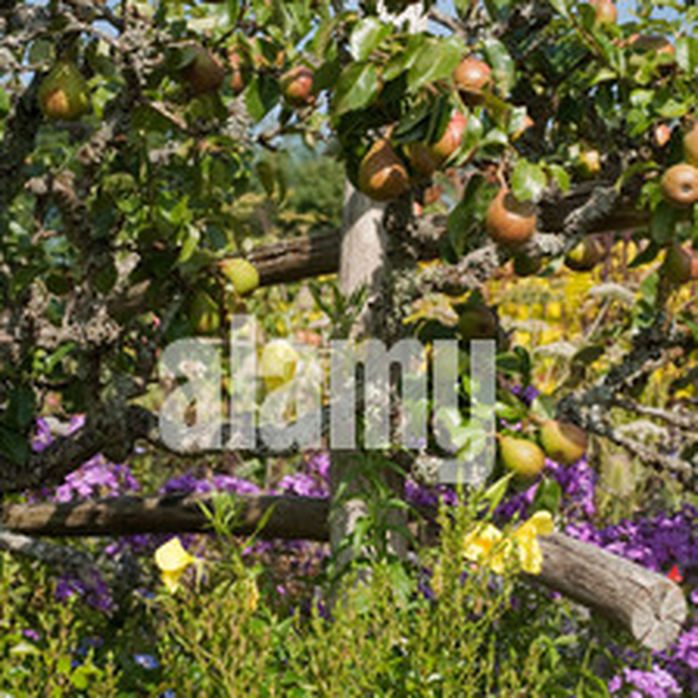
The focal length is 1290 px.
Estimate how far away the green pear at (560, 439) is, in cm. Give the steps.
Endpoints: (539, 442), (588, 442)
Physical span ≈ 12.1 cm
Span in the image = 588 - 539 = 49 px
Depth = focal length · physical span / span in the image = 1290 · 12.1 / 49 = 318.6 cm
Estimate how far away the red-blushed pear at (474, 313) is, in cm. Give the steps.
Endpoints: (476, 290), (476, 340)
Physical span ≈ 12.8 cm
Span in the image = 340 - 290 = 50 px
Depth = focal length · physical span / span in the image = 1290 · 12.8 / 50 = 330.2 cm
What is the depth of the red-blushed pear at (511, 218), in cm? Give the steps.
Endpoints: (505, 188), (505, 247)
Physical span ≈ 13.6 cm
Span in the image = 247 - 188 = 59 px
Depth = focal length · physical span / span in the image = 1290 · 13.6 / 59 = 297.4 cm
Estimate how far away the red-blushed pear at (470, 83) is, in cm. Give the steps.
Endpoints: (472, 55), (472, 105)
Physical span ≈ 11.3 cm
Span in the image = 105 - 55 = 50 px
Depth = focal length · physical span / span in the image = 1290 · 11.3 / 50 = 291.5 cm
